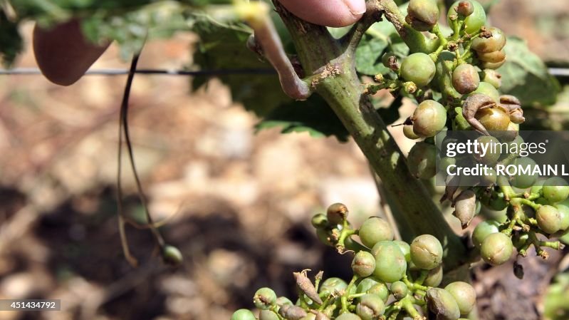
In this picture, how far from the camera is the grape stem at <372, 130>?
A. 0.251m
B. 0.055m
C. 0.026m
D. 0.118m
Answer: A
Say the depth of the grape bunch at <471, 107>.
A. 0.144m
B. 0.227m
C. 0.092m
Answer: B
